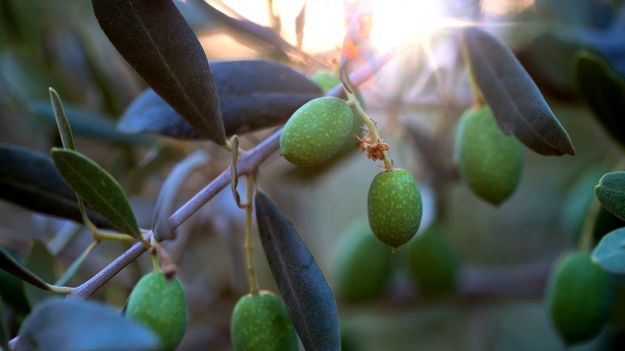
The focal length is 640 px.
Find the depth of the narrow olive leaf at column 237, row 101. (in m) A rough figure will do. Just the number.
0.16
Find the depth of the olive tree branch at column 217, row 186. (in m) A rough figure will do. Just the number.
0.13
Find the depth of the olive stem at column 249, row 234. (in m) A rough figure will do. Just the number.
0.14
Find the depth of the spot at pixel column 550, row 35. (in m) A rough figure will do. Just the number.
0.21
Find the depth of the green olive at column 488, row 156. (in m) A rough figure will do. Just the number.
0.16
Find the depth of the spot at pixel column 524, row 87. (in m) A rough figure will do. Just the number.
0.14
